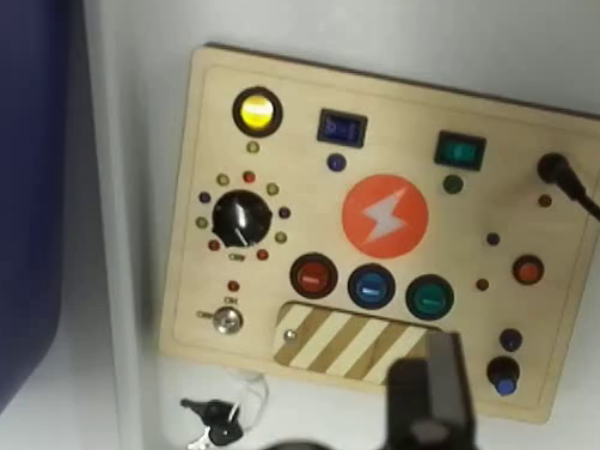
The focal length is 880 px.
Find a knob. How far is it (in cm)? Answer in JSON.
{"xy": [242, 218], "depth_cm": 40.3}
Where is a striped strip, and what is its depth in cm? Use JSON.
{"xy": [346, 342], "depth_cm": 41.8}
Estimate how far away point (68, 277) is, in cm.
44.4
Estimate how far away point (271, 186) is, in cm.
39.8
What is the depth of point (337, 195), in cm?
39.9
